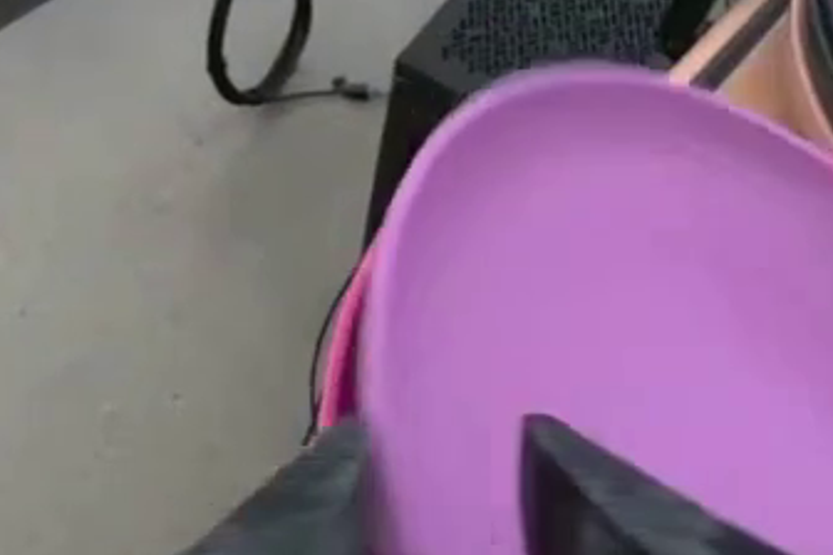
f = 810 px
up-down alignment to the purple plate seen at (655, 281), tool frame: up: 0.4 cm
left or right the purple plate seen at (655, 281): right
